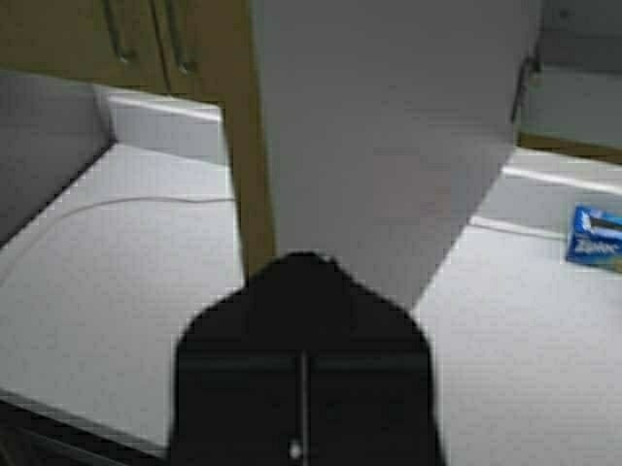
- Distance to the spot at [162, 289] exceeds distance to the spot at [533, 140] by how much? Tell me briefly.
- Close to 28.8 centimeters.
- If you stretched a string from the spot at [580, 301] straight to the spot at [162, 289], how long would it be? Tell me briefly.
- About 58.6 centimeters apart.
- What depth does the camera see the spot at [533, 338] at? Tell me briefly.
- Looks like 84.3 centimeters.
